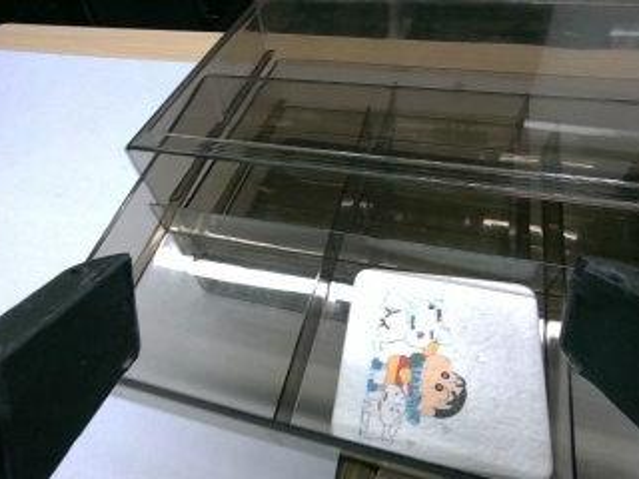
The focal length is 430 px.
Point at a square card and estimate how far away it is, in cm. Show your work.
Location: (442, 396)
Edge pixels: (342, 363), (543, 384)
Size in pixels = √((543 - 342)² + (384 - 363)²) = 202 px
Real size ≈ 5.6 cm
Distance from the camera = focal length · real size / size in pixels = 430 · 5.6 / 202 = 11.9 cm
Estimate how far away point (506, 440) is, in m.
0.113
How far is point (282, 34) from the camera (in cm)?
24.6
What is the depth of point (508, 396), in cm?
12.0
